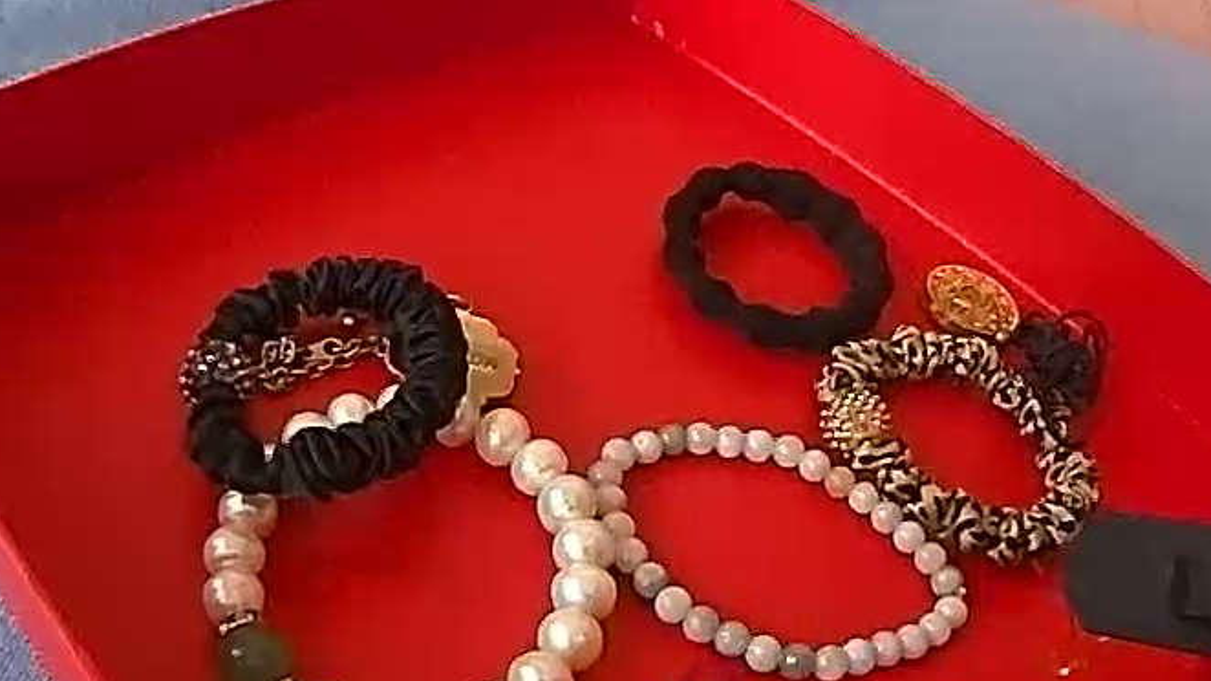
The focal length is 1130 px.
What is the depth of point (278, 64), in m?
0.232
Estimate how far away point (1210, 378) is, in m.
0.252
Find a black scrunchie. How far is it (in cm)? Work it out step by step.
Position in the image: (778, 187)
Endpoints: (671, 199), (878, 312)
Span in pixels = √((878 - 671)² + (312 - 199)²) = 236 px
Actual span ≈ 5.2 cm
Depth = focal length × actual span / span in pixels = 1130 × 5.2 / 236 = 24.9 cm
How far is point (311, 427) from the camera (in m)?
0.168
